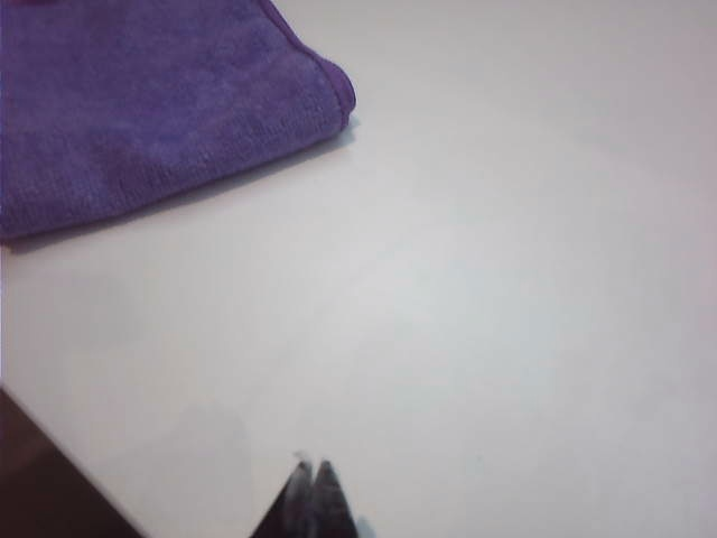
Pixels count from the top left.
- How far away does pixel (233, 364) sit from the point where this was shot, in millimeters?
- roughly 163 millimeters
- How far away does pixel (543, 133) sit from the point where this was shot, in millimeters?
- roughly 236 millimeters
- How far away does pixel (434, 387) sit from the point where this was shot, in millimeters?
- roughly 160 millimeters
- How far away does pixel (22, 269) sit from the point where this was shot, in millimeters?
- roughly 183 millimeters
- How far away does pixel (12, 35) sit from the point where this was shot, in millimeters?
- roughly 245 millimeters
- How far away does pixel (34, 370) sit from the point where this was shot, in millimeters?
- roughly 159 millimeters
